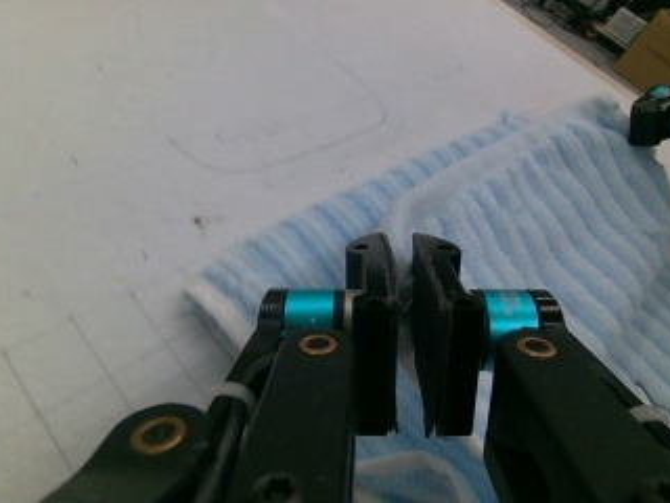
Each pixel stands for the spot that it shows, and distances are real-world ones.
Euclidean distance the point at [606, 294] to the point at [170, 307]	19.0 cm
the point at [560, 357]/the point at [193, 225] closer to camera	The point at [560, 357]
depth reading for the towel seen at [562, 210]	21.9 cm
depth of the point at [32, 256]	16.2 cm
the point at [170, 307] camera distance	16.6 cm
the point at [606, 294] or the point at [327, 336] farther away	The point at [606, 294]
